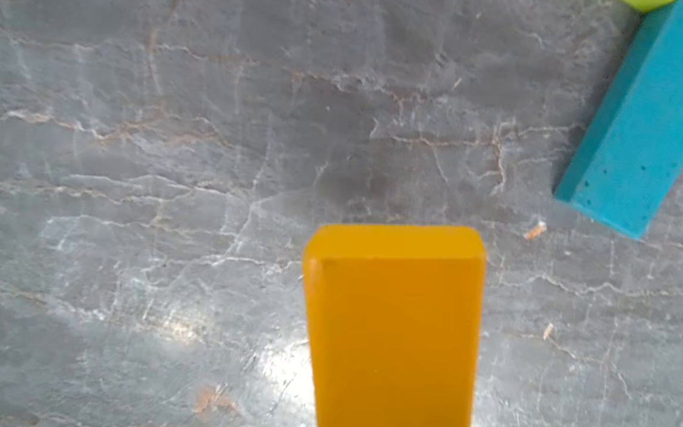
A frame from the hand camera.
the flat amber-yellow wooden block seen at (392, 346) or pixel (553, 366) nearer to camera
the flat amber-yellow wooden block seen at (392, 346)
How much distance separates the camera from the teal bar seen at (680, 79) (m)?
0.115 metres
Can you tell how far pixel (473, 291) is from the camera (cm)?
6.0 centimetres
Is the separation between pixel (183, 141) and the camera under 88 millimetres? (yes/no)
no
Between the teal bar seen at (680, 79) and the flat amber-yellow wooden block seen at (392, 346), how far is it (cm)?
12.4 centimetres
